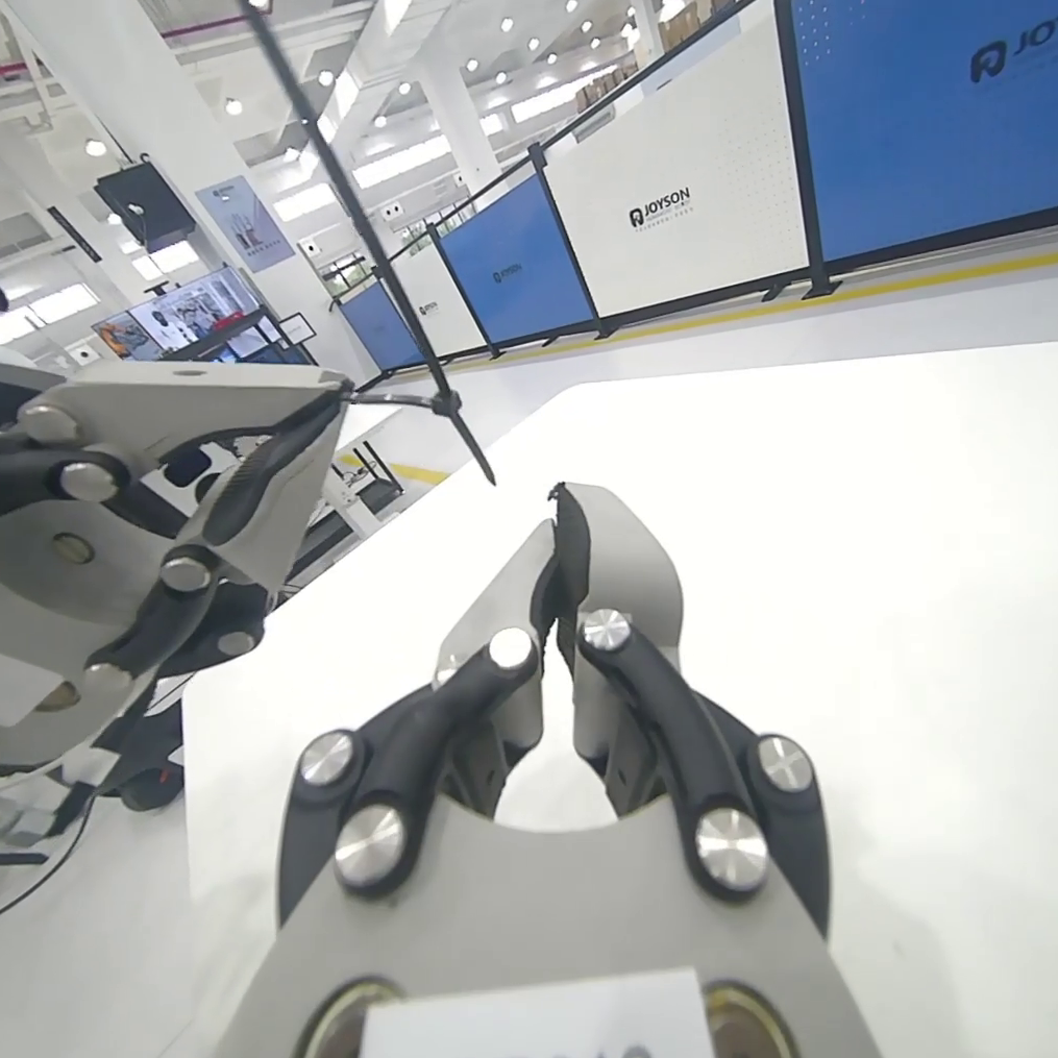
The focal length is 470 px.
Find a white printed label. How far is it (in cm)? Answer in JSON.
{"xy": [631, 1037], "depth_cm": 4.3}
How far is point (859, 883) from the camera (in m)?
0.158
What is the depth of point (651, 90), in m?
1.739
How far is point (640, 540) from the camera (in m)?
0.106
